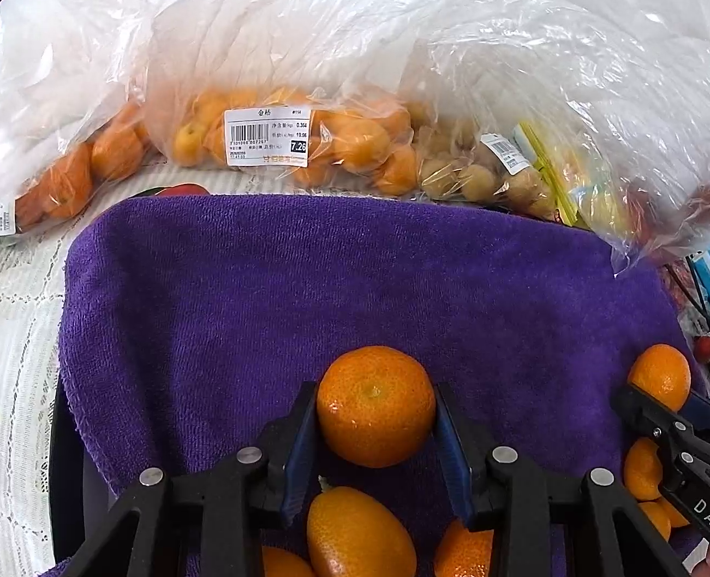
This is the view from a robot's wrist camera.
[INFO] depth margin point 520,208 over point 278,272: 2.4 in
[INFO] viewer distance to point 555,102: 5.4 in
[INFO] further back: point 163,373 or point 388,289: point 388,289
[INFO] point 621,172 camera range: 5.1 in
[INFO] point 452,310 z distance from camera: 6.3 in
